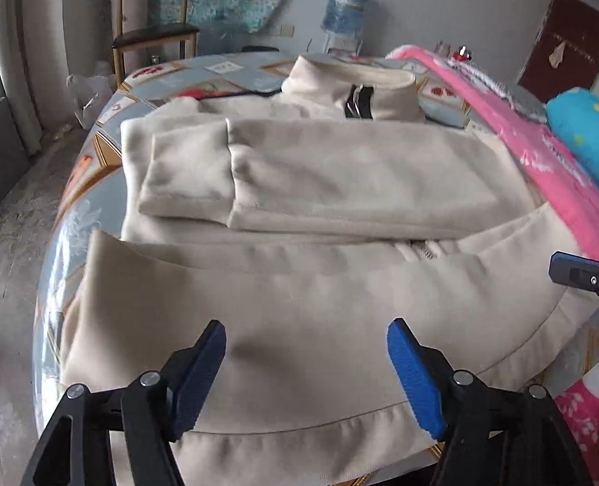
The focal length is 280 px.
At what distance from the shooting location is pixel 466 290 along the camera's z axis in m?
0.172

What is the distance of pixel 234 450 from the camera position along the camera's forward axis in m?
0.097

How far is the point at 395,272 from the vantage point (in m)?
0.172

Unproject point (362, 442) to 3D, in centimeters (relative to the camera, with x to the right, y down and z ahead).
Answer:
(3.0, 9.8, 10.9)

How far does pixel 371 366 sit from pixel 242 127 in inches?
8.87

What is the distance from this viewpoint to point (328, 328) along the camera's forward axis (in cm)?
14.3

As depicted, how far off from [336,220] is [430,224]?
82 mm

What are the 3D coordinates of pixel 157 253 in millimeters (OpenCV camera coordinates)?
(-87, 6, 155)

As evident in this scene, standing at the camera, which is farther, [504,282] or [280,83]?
[280,83]

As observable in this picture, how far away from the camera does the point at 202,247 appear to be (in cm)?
16.5

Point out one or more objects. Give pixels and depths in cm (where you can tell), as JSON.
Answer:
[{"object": "pink blanket", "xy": [546, 155]}, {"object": "beige jacket", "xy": [306, 219], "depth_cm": 18.8}, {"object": "patterned table", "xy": [92, 155], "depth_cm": 23.7}, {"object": "hem", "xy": [287, 436], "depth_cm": 10.6}, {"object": "collar", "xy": [351, 87], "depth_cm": 31.8}]

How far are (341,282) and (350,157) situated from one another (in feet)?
0.492

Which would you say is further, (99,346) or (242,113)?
(242,113)

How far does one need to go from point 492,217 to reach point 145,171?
12.69 inches

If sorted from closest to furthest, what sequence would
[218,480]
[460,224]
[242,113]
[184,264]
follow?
[218,480], [184,264], [460,224], [242,113]

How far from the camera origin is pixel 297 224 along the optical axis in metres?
0.186

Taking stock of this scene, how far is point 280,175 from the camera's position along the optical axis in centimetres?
21.6

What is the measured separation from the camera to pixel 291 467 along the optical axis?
98 mm
